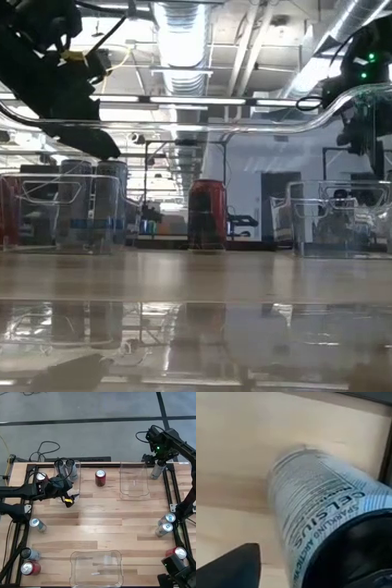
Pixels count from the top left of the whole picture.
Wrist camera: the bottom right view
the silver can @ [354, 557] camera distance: 10.0 cm.
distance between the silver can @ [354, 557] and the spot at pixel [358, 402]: 16.6 cm.
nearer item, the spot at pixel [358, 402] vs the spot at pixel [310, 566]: The spot at pixel [310, 566].
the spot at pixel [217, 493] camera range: 24.5 cm.
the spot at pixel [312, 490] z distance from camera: 13.7 cm.
